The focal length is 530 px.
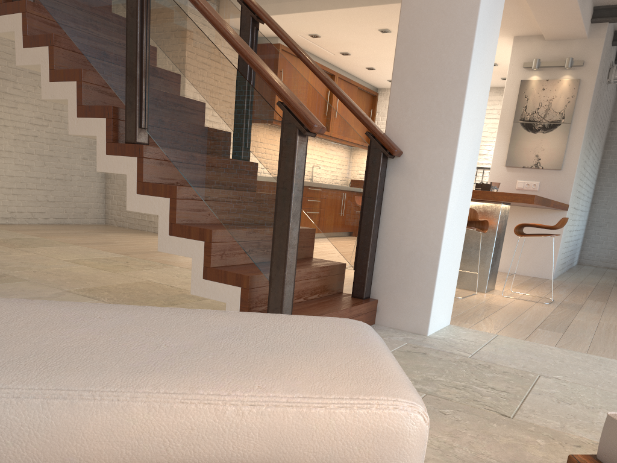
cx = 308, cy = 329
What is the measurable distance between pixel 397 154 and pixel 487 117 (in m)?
7.23

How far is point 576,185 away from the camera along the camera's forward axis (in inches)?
257

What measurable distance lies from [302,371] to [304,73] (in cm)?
822

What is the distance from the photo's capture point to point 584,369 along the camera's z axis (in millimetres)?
2777

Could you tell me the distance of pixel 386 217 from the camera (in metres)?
3.16

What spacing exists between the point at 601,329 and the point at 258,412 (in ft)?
12.6

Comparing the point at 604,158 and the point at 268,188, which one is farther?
the point at 604,158

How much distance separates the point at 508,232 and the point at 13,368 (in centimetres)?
684

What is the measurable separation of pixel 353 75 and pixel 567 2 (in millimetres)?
4717

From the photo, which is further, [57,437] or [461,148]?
[461,148]

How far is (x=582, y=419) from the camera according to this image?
6.85 ft

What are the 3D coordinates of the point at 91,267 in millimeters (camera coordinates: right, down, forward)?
(-1777, -509, 4308)

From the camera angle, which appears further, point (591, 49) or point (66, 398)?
point (591, 49)

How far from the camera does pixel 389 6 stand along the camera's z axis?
18.9 feet

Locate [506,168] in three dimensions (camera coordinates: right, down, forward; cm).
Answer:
(250, -203, 663)

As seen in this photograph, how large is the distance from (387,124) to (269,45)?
0.96 m

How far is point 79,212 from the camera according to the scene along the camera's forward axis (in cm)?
749

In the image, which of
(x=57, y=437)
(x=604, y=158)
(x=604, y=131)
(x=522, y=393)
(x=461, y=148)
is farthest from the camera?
(x=604, y=158)

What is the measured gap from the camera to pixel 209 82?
8.25 ft

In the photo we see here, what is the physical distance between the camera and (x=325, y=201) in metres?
3.30

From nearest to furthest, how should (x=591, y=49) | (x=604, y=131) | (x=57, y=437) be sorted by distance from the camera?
1. (x=57, y=437)
2. (x=591, y=49)
3. (x=604, y=131)

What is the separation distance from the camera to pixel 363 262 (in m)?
3.19

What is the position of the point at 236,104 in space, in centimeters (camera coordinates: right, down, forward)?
(-34, -105, 245)
